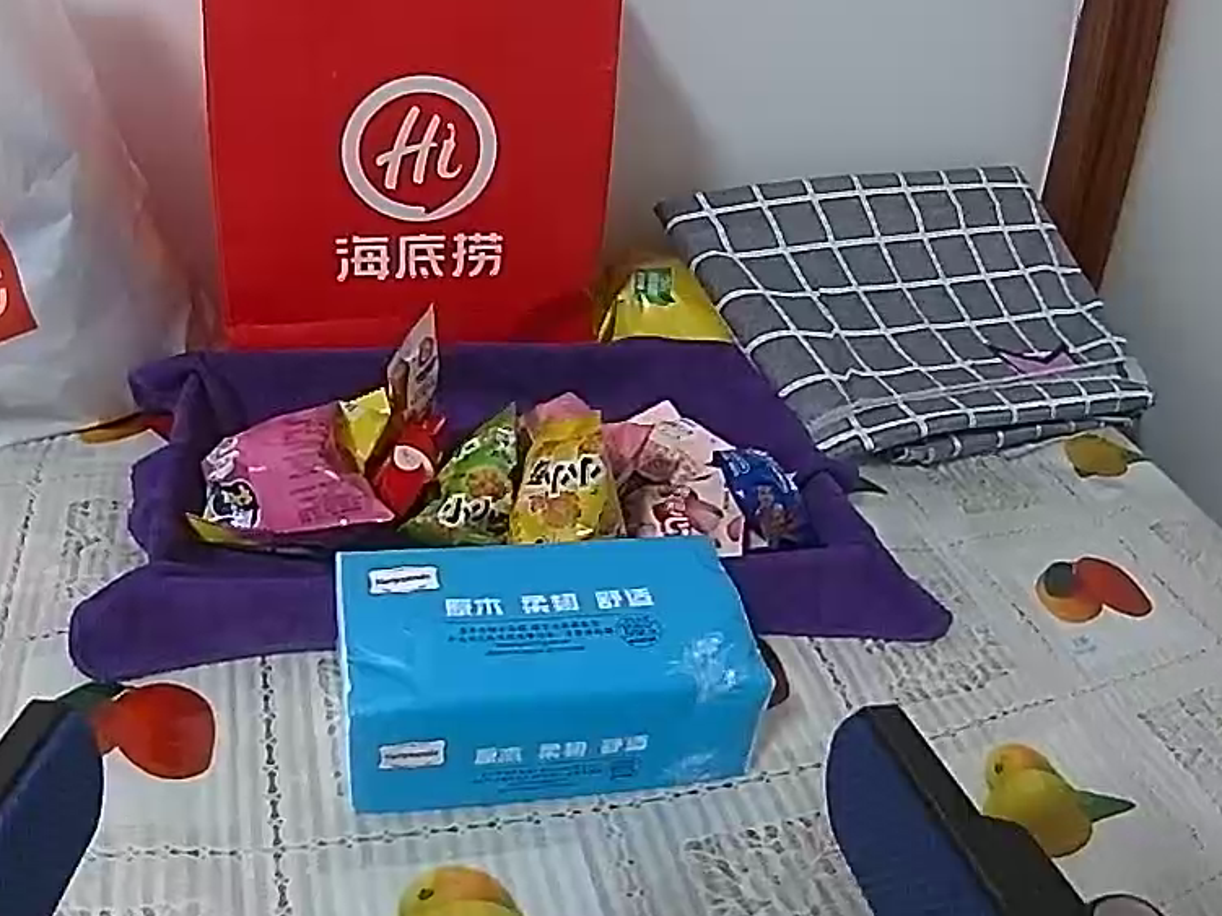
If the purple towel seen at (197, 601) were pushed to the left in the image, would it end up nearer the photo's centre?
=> no
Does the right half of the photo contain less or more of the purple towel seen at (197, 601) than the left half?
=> less
